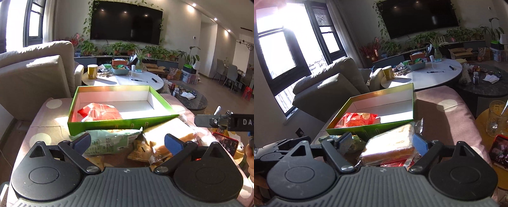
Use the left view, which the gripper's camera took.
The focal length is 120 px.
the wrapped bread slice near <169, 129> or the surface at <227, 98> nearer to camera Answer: The wrapped bread slice near <169, 129> is closer to the camera.
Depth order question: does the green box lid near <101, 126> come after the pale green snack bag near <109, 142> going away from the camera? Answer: yes
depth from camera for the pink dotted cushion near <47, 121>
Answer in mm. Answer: Depth: 320 millimeters.
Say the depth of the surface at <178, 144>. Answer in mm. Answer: It's roughly 99 millimeters from the lens.
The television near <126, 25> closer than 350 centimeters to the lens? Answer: yes
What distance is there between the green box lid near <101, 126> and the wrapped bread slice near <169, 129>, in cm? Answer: Roughly 14.9 centimeters in a straight line.
